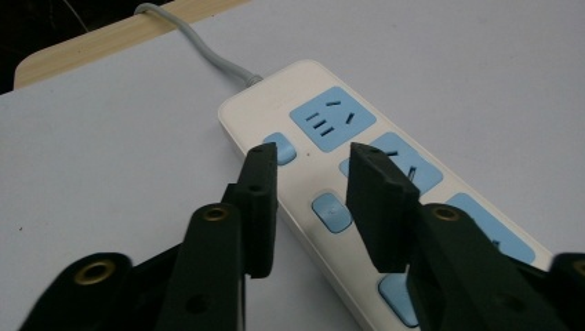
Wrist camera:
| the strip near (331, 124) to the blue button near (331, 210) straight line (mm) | 47 |
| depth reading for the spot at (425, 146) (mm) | 172 |
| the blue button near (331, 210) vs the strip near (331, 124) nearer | blue button |
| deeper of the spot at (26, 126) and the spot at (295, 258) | spot at (26, 126) |
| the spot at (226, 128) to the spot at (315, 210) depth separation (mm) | 32 |
